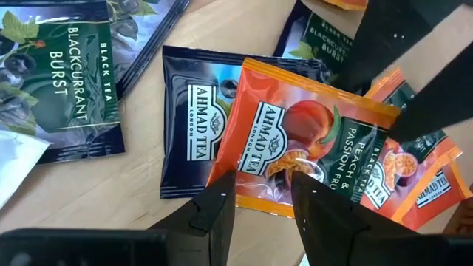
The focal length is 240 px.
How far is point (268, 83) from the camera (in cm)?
9.8
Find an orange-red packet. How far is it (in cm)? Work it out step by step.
Position in the image: (306, 128)
Opposite edges: (278, 214), (322, 84)
Apparent size = √((322 - 278)² + (214 - 84)²) = 137 px
Physical size ≈ 6.2 cm
Depth = focal length × physical size / apparent size = 240 × 6.2 / 137 = 10.9 cm
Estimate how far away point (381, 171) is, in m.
0.129
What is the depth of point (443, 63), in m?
0.167
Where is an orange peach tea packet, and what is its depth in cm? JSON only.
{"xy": [411, 161], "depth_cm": 13.5}
